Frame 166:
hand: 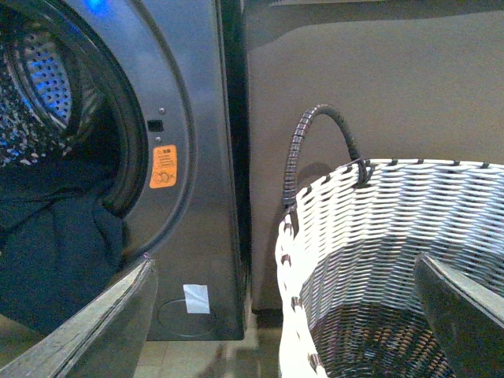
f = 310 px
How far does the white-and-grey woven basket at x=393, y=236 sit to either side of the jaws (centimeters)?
18.6 centimeters to the right

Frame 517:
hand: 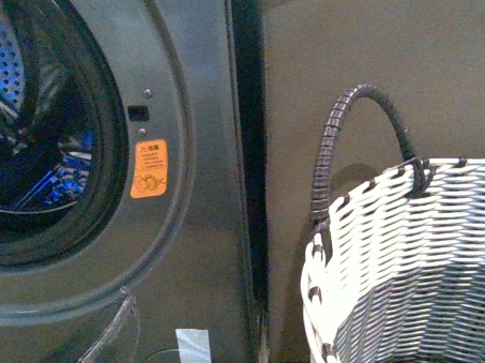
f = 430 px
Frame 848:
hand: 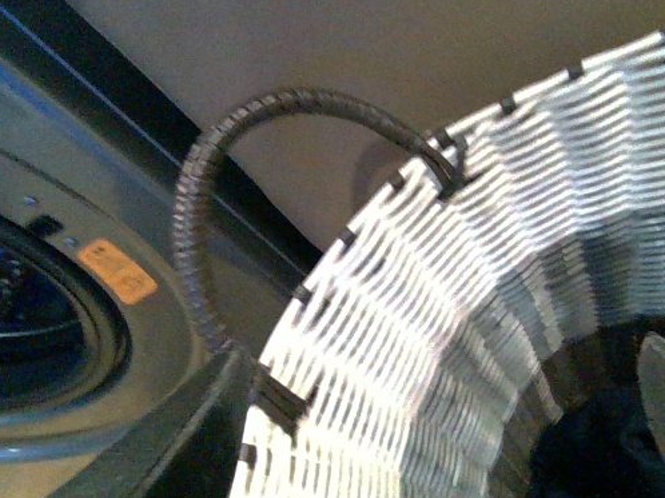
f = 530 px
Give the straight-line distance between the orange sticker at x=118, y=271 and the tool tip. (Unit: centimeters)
33.8 centimeters

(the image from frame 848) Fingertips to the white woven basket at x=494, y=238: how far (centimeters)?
21.7 centimeters

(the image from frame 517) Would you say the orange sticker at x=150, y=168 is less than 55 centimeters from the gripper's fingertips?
Yes

